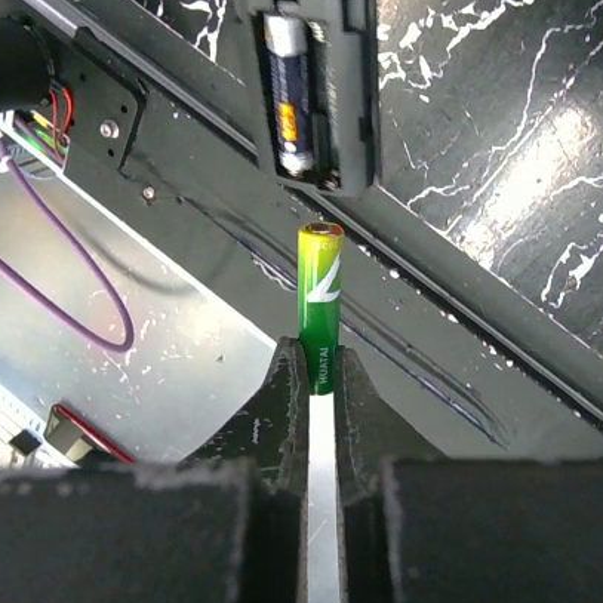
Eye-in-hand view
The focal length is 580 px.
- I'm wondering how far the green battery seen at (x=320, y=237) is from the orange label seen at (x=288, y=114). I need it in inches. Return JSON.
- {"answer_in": 1.7}
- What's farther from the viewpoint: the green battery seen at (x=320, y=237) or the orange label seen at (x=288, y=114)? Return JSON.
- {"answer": "orange label"}
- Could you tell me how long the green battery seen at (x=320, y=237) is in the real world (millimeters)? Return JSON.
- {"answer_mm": 40}
